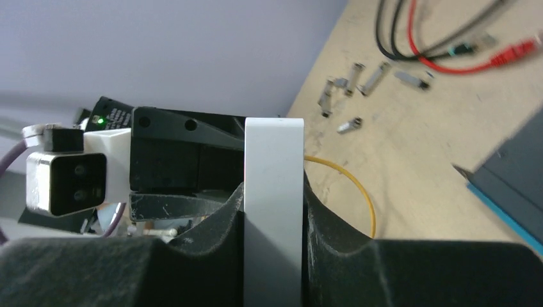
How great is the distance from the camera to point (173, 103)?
0.755 metres

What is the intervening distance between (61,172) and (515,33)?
1.319ft

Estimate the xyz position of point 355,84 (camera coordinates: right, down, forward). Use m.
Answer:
(0.140, -0.129, 0.495)

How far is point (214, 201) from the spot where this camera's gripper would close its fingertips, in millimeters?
64

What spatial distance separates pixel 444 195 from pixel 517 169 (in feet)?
0.313

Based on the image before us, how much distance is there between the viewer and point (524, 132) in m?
0.194

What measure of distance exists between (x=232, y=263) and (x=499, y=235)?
248 mm

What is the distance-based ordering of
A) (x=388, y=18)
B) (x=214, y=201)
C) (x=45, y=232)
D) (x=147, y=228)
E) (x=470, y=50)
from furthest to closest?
1. (x=147, y=228)
2. (x=45, y=232)
3. (x=388, y=18)
4. (x=470, y=50)
5. (x=214, y=201)

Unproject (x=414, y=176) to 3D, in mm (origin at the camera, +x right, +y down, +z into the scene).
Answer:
(160, 22, 322)

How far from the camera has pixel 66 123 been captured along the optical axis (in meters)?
0.753

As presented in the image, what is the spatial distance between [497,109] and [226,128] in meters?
0.251

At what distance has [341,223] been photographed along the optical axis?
0.089 metres

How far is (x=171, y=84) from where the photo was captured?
72.6cm

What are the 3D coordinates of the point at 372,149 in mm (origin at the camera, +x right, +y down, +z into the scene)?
(139, -11, 404)

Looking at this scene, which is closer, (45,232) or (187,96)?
(187,96)

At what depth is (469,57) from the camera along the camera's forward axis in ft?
0.992

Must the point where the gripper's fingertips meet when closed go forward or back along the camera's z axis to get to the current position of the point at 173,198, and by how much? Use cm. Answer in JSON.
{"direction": "forward", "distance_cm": 5.3}

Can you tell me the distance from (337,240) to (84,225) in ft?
4.663

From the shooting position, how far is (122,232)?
1280 millimetres

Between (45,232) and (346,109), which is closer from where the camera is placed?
(346,109)

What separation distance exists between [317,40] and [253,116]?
265mm

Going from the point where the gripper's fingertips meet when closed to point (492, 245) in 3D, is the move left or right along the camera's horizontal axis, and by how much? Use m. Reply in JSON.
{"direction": "right", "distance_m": 0.029}

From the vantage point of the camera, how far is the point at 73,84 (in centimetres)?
69.8

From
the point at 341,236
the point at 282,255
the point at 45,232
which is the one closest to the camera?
the point at 341,236

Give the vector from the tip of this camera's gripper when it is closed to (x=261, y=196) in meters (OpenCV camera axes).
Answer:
(-0.004, -0.012, -0.046)

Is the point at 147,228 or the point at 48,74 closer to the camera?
the point at 48,74

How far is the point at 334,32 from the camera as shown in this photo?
64.5 cm
